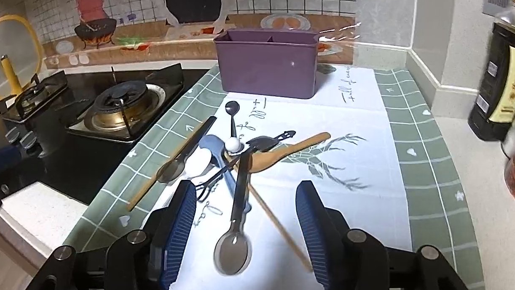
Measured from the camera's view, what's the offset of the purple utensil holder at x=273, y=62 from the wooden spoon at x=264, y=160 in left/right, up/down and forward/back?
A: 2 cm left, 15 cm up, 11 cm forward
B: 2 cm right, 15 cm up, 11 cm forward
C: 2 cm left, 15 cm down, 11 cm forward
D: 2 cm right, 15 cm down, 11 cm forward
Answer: B: 2 cm right, 15 cm up, 11 cm forward
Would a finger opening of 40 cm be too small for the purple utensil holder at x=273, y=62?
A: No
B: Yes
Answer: A: No
